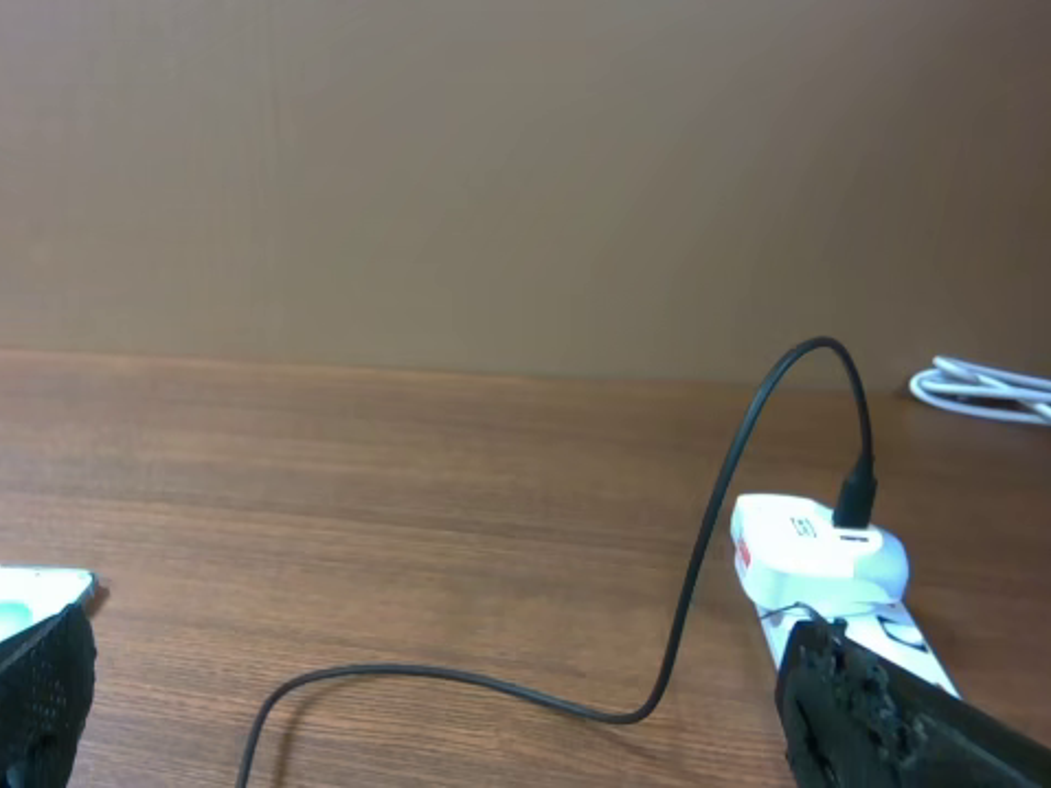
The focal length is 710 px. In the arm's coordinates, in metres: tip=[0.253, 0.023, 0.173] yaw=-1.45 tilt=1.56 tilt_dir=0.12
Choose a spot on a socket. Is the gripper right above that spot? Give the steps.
Socket: at (823, 556)
Going straight down, the gripper lands: below the picture
Gap right in the picture ≈ 0.176 m
Gap up in the picture ≈ 0.189 m
Picture right, in the arm's axes = (cos(yaw), sin(yaw)) = (cos(-1.45), sin(-1.45)) = (0.121, -0.993)
Picture up, in the arm's axes = (-sin(yaw), cos(yaw)) = (0.993, 0.121)
Move = gap right × picture right + gap up × picture up = 0.176 × (0.121, -0.993) + 0.189 × (0.993, 0.121) = (0.209, -0.152) m
New position = tip + move = (0.253, 0.023) + (0.209, -0.152) = (0.462, -0.129) m
Distance to move = √(0.209² + (-0.152)²) = 0.258 m
Lined up (within 0.02 m)? 0.258 ≥ 0.02, so no
